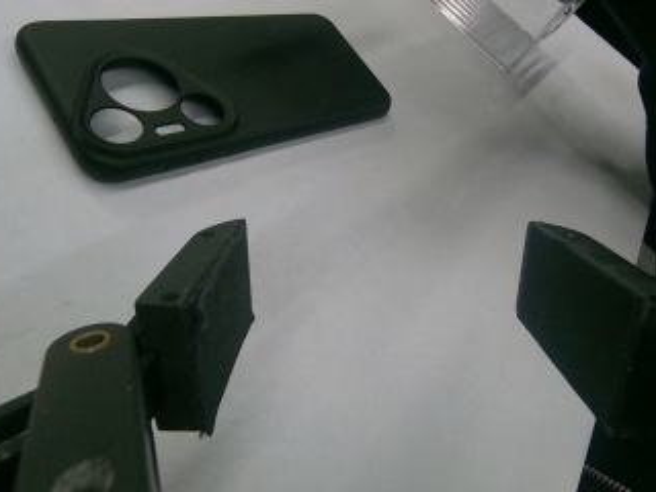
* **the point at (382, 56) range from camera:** 286 mm
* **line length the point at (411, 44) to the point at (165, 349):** 296 mm
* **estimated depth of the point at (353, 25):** 291 mm
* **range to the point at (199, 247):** 94 mm
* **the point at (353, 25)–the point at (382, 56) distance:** 29 mm
